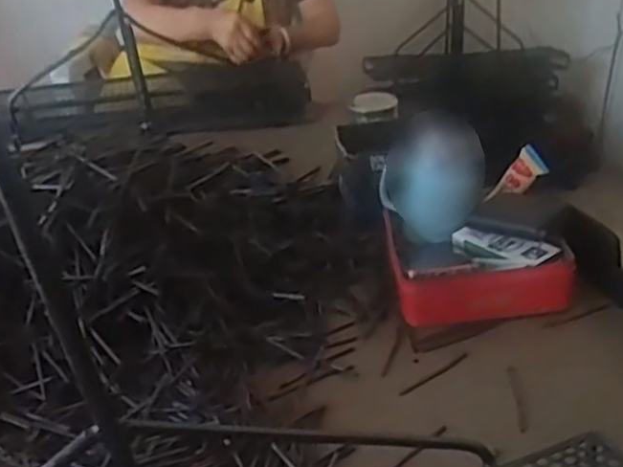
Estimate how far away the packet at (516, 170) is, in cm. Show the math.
Opposite edges: (483, 201), (540, 155)
Physical size ≈ 9.7 cm
Size in the image = sqrt((540 - 483)^2 + (201 - 155)^2) = 73 px
Focal length ≈ 730 px
Distance = focal length * physical size / size in the image = 730 * 9.7 / 73 = 97.0 cm
